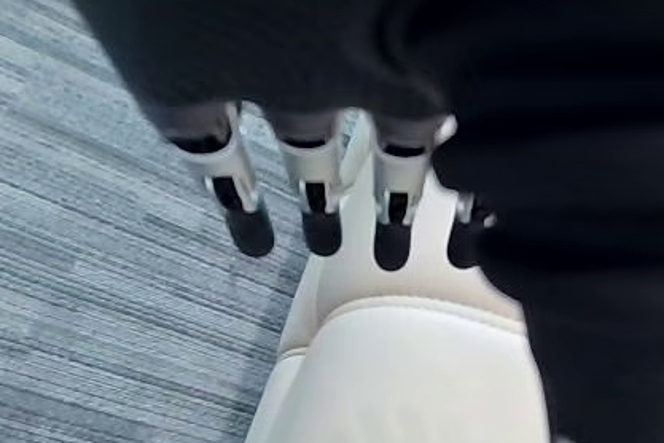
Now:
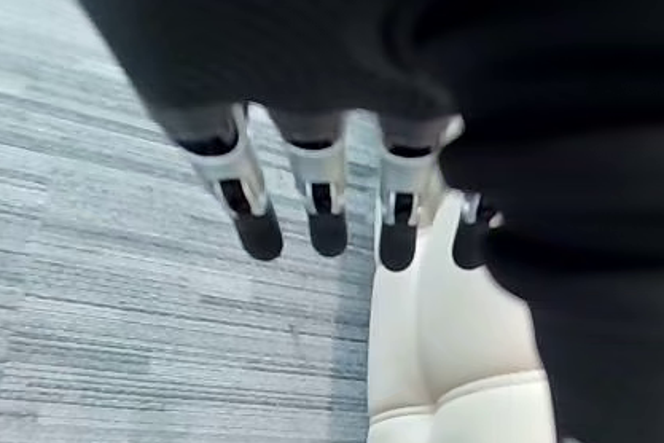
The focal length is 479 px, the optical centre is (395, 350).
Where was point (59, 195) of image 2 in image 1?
[34, 88]
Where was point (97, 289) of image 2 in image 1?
[44, 181]
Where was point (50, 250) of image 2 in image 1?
[8, 135]
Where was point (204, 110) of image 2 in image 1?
on the gripper
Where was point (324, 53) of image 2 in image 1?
on the gripper
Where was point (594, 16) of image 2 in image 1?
on the gripper
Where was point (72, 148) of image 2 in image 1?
[60, 50]
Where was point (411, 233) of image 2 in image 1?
on the gripper
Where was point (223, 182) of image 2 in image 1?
on the gripper
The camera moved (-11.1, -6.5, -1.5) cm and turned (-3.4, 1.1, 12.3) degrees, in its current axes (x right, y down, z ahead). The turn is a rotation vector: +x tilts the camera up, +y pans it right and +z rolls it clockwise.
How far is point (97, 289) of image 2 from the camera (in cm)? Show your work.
In image 1: (44, 181)
Lens distortion: small
With the camera's turn undone = (44, 181) rotated by (3.4, -1.1, -12.3) degrees = (-9, 229)
Shift in x = -9 - 97 = -106 px
Pixels from centre = -9 - 395 = -404 px
Depth = (focal length × move right - pixels from centre × move ahead) / shift = (479 × (-11.1) - (-404) × (-1.5)) / (-106) = (-5316.9 - 606) / (-106) = -5922.9 / (-106) = 55.9 cm
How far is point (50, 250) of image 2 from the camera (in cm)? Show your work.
In image 1: (8, 135)
Lens distortion: small
With the camera's turn undone = (8, 135) rotated by (3.4, -1.1, -12.3) degrees = (-59, 189)
Shift in x = -59 - 50 = -109 px
Pixels from centre = -59 - 395 = -454 px
Depth = (focal length × move right - pixels from centre × move ahead) / shift = (479 × (-11.1) - (-454) × (-1.5)) / (-109) = (-5316.9 - 681) / (-109) = -5997.9 / (-109) = 55.0 cm
